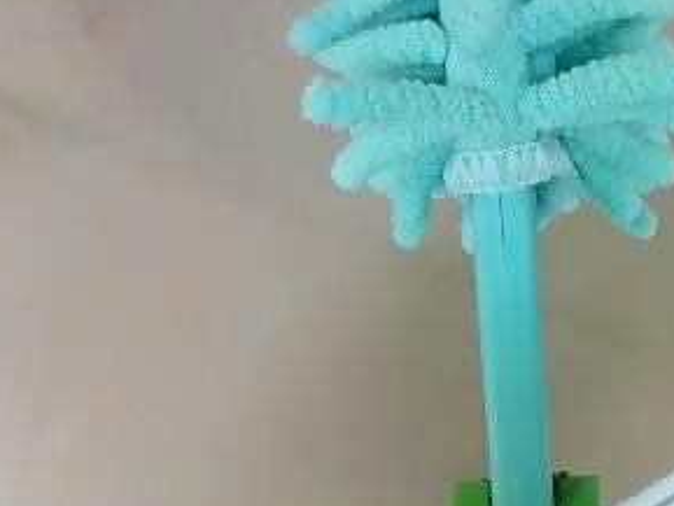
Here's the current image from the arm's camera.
<question>The surface at (1, 127) vs the surface at (614, 73): is the first one farther from the camera? Answer yes or no.</question>
<answer>Yes</answer>
<question>How far away from the viewer does the surface at (276, 157) sit (inches)? Number only.</question>
<answer>14.3</answer>
<question>So is the surface at (397, 152) further from the camera than 3 inches, would you say? Answer yes or no.</question>
<answer>Yes</answer>
